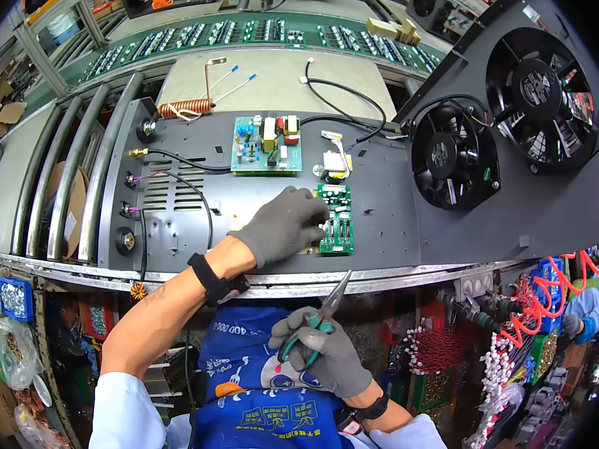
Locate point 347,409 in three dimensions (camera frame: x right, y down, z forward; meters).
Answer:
(0.079, 0.285, 0.265)

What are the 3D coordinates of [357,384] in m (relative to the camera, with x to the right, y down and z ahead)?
(0.082, 0.215, 0.250)

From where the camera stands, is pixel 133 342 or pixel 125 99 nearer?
pixel 133 342

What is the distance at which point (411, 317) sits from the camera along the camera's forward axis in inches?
36.49

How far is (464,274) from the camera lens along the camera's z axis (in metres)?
0.424

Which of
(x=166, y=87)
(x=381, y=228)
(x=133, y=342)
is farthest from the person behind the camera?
(x=166, y=87)

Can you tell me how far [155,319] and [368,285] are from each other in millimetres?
338

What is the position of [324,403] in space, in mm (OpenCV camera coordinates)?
(41, 263, 263)

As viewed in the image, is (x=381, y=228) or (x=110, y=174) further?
(x=381, y=228)

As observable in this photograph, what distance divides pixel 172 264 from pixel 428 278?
0.487 m

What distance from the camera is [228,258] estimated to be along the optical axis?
26.7 cm

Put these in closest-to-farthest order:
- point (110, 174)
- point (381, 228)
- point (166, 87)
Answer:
point (110, 174), point (381, 228), point (166, 87)

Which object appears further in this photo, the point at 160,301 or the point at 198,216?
the point at 198,216

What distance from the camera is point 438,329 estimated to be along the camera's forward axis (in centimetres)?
66.8

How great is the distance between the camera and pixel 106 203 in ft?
0.898

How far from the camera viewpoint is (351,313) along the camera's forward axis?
1.107 m

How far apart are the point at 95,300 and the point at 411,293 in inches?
52.52

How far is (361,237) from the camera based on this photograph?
40.0 cm

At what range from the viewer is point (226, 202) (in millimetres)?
379

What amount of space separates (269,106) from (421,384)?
43.35 inches

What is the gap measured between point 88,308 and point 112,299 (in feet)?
0.460

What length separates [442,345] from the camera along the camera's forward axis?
0.612 metres

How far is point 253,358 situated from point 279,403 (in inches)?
4.84
